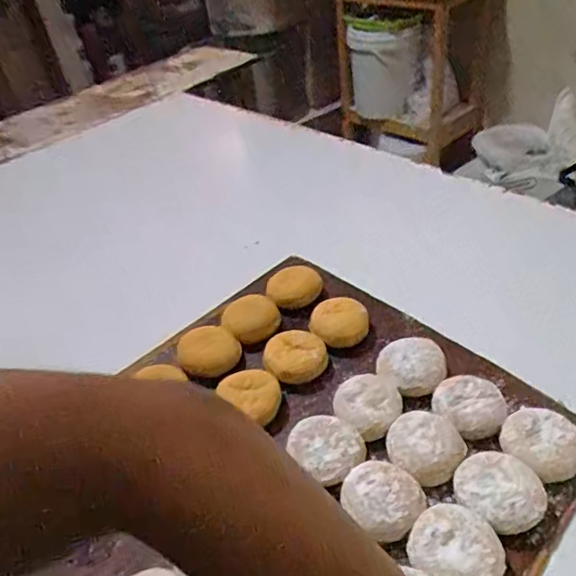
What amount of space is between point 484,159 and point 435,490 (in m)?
1.709

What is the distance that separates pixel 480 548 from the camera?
0.515 metres

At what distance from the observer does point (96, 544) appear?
587 millimetres

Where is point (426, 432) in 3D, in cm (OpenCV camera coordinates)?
(16.5, 17.2, 62.9)

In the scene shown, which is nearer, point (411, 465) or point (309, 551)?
point (309, 551)

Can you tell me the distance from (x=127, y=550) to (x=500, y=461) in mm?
431

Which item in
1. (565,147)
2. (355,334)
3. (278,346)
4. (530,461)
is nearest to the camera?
(530,461)

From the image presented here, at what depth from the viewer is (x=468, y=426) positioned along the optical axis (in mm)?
642

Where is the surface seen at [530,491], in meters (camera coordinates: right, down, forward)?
(0.253, 0.212, 0.549)

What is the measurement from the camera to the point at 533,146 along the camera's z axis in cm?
193.6

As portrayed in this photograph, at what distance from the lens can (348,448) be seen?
0.626 meters

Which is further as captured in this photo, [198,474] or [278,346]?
[278,346]

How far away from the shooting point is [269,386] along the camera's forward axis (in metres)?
0.728

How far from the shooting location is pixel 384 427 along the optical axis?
66.6cm

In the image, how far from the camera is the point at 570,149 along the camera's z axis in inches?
77.23

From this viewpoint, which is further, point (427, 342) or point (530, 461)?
point (427, 342)

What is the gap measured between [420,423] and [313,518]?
434 millimetres

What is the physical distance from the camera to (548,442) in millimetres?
600

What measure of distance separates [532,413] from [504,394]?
56 millimetres

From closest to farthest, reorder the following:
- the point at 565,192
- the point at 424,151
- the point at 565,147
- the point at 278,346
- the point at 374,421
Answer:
the point at 374,421
the point at 278,346
the point at 565,192
the point at 565,147
the point at 424,151

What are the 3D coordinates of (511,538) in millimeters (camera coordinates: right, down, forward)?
(238, 266, 558)

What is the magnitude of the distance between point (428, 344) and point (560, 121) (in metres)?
1.557

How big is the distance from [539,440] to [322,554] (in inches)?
18.25
